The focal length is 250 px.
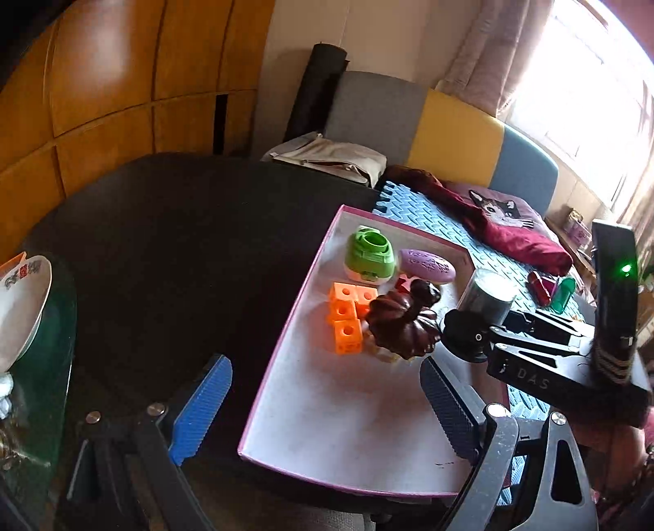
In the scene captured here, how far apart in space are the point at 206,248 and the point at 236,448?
0.235 metres

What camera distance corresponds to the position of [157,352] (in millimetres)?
186

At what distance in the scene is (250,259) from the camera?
28.8 centimetres

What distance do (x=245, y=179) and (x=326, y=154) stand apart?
0.337m

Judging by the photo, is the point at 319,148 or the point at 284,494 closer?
the point at 284,494

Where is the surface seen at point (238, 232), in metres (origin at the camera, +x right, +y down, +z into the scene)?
(-0.116, -0.072, 0.323)

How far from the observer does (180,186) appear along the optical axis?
1.325ft

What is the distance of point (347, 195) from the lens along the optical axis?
0.455 meters

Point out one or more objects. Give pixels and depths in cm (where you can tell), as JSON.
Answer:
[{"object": "bowl", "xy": [21, 302]}, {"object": "purple oval case", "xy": [427, 266], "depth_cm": 26.1}, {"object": "green toy", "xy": [370, 255], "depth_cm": 23.5}, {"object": "pink-rimmed white tray", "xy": [356, 429], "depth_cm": 15.1}]

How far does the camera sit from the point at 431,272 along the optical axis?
25.9cm

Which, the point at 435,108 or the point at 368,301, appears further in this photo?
the point at 435,108

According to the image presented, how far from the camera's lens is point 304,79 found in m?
0.883

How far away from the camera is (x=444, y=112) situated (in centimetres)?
76.7

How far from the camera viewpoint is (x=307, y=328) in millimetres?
204

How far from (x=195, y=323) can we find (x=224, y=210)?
0.702 feet

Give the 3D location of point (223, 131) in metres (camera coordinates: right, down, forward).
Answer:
(-0.473, -0.725, 0.949)

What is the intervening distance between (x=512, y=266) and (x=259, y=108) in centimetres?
143.2

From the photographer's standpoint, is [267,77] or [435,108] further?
[267,77]
